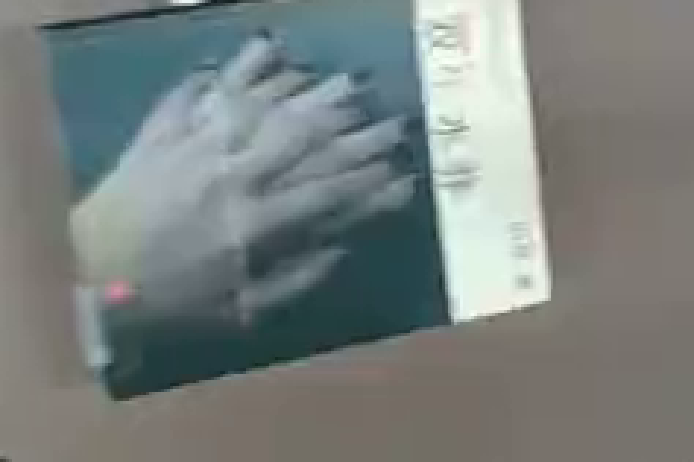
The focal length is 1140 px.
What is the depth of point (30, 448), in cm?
52.0
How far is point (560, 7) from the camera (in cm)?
54.2
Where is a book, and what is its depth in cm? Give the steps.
Pixel: (294, 179)
Edge pixels: (71, 212), (535, 147)
Size in the image = sqrt((535 - 71)**2 + (212 - 147)**2) = 469 px
True size ~ 21.0 cm
Distance from the camera = focal length * true size / size in the image = 1140 * 21.0 / 469 = 51.0 cm
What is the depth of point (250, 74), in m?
0.49
